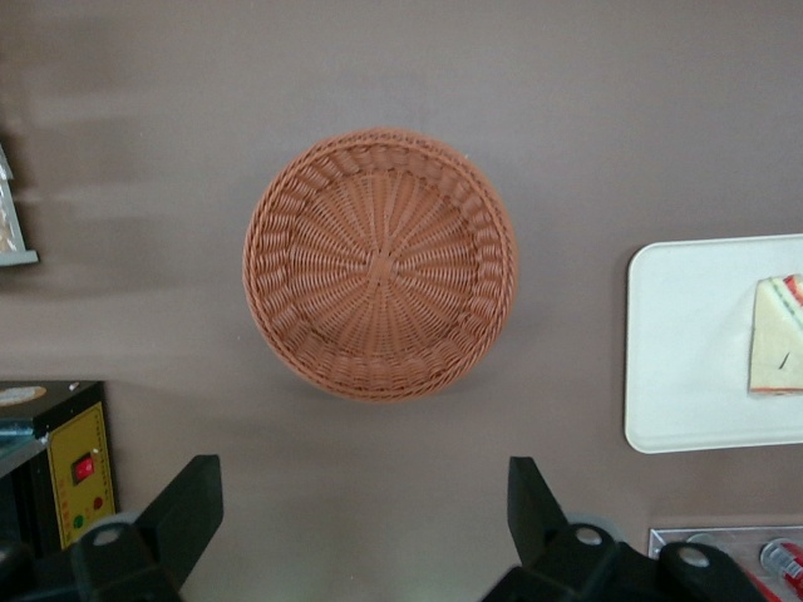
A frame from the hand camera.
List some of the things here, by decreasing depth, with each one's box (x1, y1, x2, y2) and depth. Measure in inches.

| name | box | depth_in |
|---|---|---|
| clear plastic tray | [647, 525, 803, 602] | 25.3 |
| white rectangular tray | [625, 235, 803, 453] | 23.0 |
| brown wicker basket | [243, 128, 517, 401] | 22.1 |
| light gray plastic object | [0, 147, 39, 266] | 21.4 |
| black and yellow machine | [0, 381, 118, 557] | 20.3 |

